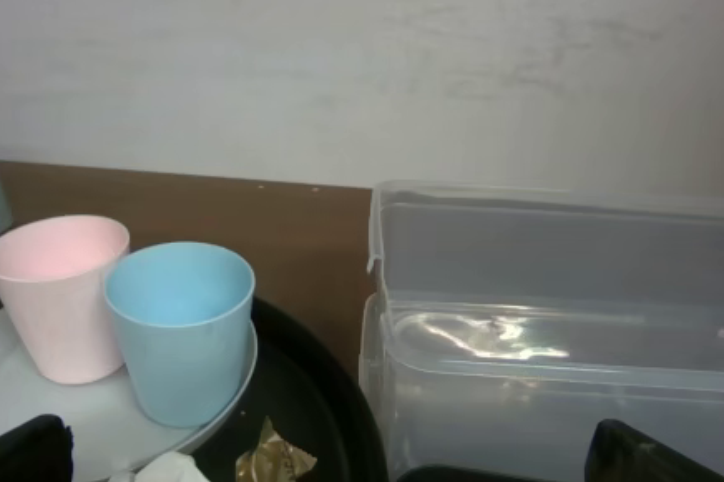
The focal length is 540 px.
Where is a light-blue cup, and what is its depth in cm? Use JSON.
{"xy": [181, 285], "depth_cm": 32.7}
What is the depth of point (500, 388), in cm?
22.5
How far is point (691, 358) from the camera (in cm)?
38.1
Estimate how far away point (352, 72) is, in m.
0.57
